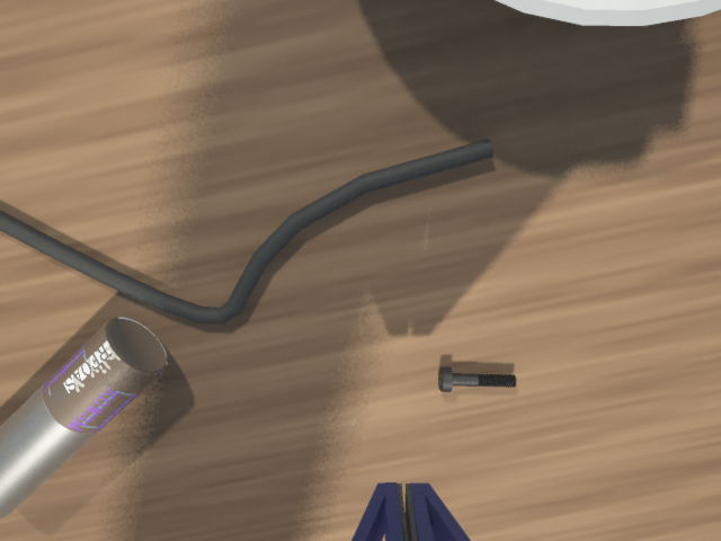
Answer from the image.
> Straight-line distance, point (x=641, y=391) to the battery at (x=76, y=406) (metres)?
Approximately 0.169 metres.
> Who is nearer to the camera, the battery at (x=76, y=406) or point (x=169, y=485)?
The battery at (x=76, y=406) is closer to the camera.
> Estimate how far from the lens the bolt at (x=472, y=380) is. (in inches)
I'd estimate 6.5 inches.
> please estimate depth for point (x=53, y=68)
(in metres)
The depth is 0.144 metres.
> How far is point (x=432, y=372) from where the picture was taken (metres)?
Depth: 0.171 metres.
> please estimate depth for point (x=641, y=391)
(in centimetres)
Point (x=641, y=391) sits about 17.4 centimetres away.
